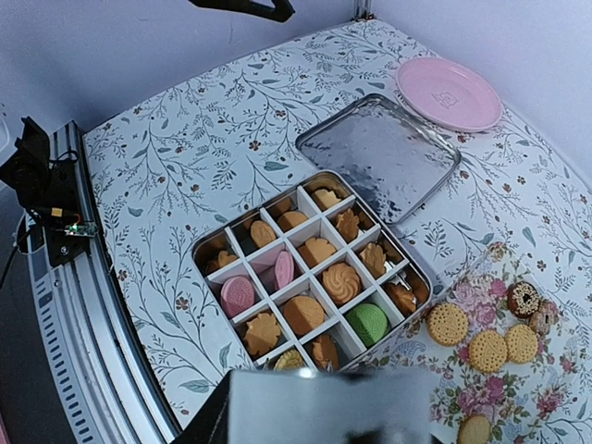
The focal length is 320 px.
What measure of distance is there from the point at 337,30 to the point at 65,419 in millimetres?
832

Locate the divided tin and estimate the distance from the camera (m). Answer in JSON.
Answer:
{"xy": [262, 232], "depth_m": 0.329}

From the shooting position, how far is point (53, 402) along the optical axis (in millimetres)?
260

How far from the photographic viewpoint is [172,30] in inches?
19.60

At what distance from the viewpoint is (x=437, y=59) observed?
0.51 metres

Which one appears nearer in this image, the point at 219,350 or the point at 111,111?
the point at 219,350

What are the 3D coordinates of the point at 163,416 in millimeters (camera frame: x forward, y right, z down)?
(267, -141, 207)

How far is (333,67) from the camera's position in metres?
0.53

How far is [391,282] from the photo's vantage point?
1.015 feet

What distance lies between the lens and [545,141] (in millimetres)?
450

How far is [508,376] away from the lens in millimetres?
269

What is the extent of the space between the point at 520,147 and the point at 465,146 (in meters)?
0.12

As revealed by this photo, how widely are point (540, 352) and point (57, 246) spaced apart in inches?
25.47

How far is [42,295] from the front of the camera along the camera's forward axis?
1.077 ft

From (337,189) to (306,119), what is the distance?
167mm

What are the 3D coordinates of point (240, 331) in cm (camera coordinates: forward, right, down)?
(27.9, -5.2, 10.4)

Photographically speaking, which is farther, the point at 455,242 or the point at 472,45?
the point at 472,45

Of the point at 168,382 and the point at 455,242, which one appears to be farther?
the point at 455,242
